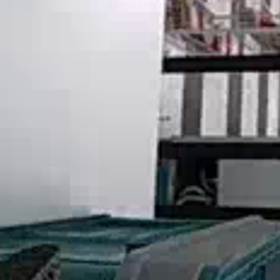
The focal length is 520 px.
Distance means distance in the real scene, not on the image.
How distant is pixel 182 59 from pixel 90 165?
1.315m

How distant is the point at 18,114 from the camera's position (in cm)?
50.7

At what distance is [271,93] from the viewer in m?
5.405

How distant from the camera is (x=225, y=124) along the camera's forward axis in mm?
3930

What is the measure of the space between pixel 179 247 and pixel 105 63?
349mm

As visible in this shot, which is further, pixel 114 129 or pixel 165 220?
pixel 114 129

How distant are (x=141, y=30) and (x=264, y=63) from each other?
1.072 meters

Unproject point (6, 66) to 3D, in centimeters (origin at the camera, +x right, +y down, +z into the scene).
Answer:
(-11.2, -6.5, 49.1)

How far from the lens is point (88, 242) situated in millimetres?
423

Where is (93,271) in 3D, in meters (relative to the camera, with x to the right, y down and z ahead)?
(-0.026, 0.078, 0.333)

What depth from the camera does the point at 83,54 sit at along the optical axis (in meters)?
0.606

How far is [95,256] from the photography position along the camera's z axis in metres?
0.350

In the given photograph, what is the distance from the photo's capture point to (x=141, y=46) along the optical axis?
753 mm

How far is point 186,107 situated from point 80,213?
2.656 meters

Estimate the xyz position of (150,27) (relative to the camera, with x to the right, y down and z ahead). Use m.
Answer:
(0.017, -0.165, 0.782)

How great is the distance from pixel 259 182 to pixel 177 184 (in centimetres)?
40.4

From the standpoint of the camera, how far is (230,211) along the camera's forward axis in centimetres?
163.3

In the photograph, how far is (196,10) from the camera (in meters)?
1.959

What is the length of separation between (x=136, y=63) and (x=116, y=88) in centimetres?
6.8
